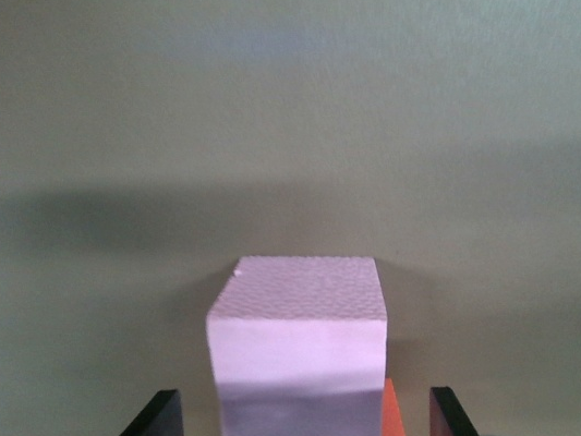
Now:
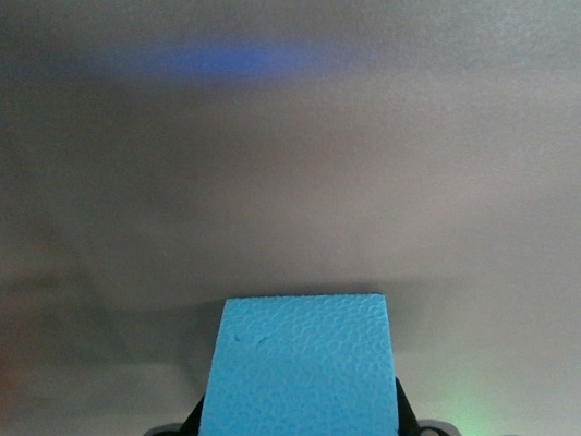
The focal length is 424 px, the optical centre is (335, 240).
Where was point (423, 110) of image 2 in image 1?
out of view
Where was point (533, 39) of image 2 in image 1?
out of view
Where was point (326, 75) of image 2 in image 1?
out of view
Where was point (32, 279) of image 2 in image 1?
[575, 257]
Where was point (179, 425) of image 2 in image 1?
on the gripper
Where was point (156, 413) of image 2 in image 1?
out of view
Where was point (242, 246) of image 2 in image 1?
out of view
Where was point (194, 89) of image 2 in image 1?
out of view
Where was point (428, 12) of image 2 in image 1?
out of view
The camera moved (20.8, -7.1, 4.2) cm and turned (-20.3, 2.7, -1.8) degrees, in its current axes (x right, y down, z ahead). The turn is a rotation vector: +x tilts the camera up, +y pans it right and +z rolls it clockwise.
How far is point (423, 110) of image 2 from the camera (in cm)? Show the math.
In image 1: out of view, so can't triangulate
Estimated depth: about 11.2 cm
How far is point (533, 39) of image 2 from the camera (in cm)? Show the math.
In image 1: out of view, so can't triangulate
Estimated depth: about 10.2 cm
